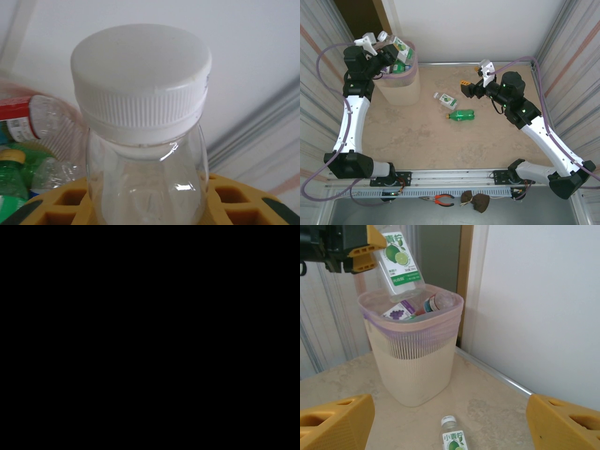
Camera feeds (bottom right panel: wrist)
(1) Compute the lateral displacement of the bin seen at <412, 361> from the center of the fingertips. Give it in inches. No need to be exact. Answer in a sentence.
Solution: Taken left-right from the claw, the bin seen at <412, 361> is located 4 inches left.
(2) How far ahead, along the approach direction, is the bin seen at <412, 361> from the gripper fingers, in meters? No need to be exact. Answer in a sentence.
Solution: The fingertips would draw level with the bin seen at <412, 361> after a forward move of 0.31 meters.
